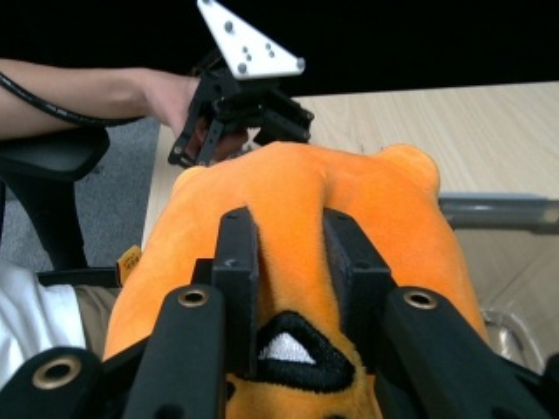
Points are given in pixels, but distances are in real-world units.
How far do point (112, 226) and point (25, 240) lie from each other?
0.872ft

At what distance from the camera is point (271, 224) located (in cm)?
9.8

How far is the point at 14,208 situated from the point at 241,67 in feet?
4.12

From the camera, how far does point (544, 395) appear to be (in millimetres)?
60

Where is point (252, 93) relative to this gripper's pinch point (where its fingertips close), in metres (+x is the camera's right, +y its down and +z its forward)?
(-0.022, -0.103, 0.201)

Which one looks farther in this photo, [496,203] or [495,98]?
[495,98]

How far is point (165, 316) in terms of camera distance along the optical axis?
0.205 ft

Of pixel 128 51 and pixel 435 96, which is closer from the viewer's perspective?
pixel 435 96

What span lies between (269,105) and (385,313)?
0.30 m

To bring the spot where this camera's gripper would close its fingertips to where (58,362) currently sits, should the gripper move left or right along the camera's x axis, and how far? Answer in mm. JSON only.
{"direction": "left", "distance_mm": 33}

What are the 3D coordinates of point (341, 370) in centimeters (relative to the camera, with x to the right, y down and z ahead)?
(1.2, 3.2, 7.7)

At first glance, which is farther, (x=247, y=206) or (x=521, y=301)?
(x=521, y=301)

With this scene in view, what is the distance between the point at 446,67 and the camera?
1.25 m

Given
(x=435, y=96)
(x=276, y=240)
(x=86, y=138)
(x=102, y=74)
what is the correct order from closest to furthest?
(x=276, y=240), (x=102, y=74), (x=86, y=138), (x=435, y=96)

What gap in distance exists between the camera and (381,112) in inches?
20.94

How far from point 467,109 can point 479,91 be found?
0.05 m

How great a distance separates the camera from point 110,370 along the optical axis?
61 mm

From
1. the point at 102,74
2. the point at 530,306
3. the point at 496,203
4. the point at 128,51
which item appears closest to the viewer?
the point at 496,203

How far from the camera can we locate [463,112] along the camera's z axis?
534 mm

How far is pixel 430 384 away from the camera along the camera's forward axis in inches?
2.15

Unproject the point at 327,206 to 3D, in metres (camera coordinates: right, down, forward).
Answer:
(0.014, -0.001, 0.117)

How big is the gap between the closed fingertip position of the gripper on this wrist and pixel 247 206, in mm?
12

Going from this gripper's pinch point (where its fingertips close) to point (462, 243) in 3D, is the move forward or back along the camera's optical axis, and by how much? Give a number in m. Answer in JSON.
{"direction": "forward", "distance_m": 0.178}

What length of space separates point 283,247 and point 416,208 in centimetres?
4.6

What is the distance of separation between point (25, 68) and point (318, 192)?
1.318ft

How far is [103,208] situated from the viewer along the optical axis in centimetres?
123.7

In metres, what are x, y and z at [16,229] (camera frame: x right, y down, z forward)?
(-0.842, 0.065, 1.141)
